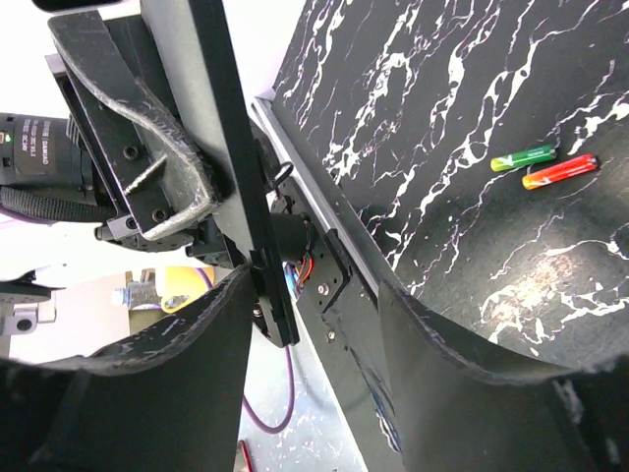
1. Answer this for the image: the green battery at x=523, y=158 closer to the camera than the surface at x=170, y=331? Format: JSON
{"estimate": false}
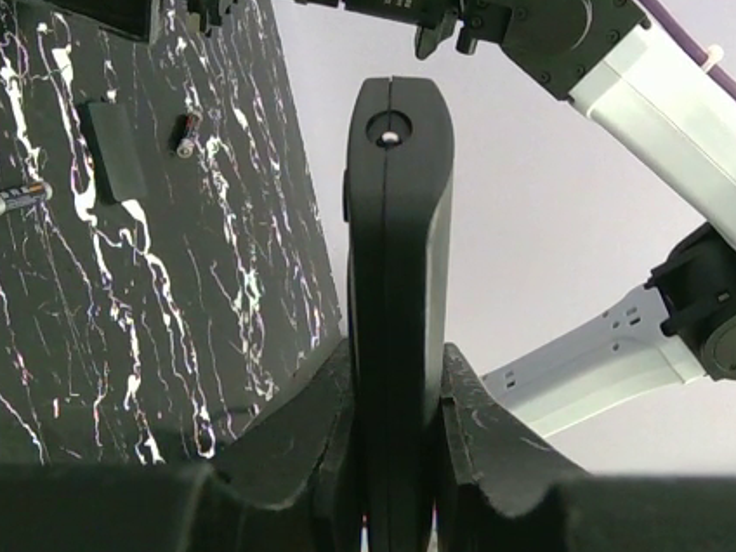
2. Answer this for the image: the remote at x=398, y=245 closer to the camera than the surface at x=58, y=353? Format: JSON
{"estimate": true}
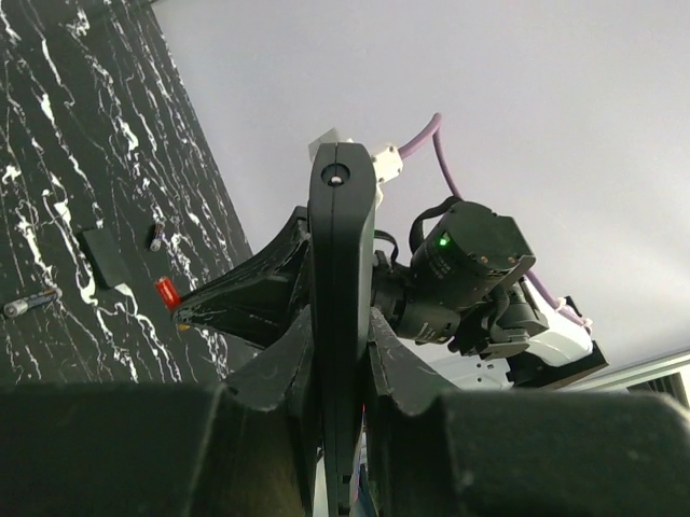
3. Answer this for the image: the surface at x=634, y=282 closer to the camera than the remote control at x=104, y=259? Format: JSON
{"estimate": false}
